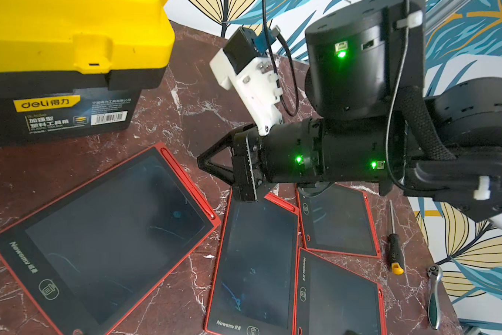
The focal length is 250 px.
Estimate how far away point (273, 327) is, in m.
0.355
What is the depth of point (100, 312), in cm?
26.2
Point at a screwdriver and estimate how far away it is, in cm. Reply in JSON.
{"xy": [395, 245], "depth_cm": 55.1}
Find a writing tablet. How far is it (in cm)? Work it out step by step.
Location: (97, 247)
Edges: (73, 190), (150, 291)
Apparent span = sqrt((150 - 73)^2 + (291 - 190)^2) = 127 px
Physical span ≈ 14.2 cm
Depth = focal length * physical span / apparent span = 250 * 14.2 / 127 = 28.0 cm
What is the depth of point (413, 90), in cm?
16.5
